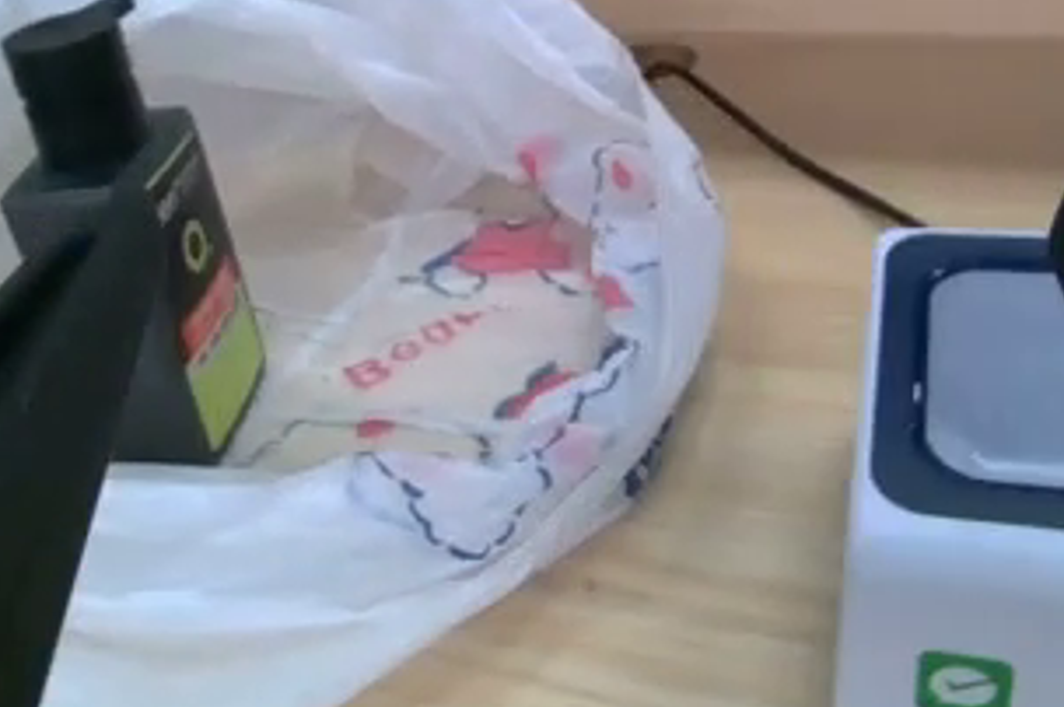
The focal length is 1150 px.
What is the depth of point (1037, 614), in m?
0.219
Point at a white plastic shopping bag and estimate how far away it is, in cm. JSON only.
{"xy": [460, 180], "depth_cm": 46.1}
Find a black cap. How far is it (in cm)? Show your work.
Location: (82, 99)
Endpoints: (29, 114), (131, 80)
Size in pixels = √((131 − 29)² + (114 − 80)²) = 108 px
Actual size ≈ 2.8 cm
Depth = focal length × actual size / size in pixels = 1150 × 2.8 / 108 = 29.8 cm
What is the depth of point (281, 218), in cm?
47.1
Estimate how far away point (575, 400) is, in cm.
30.0
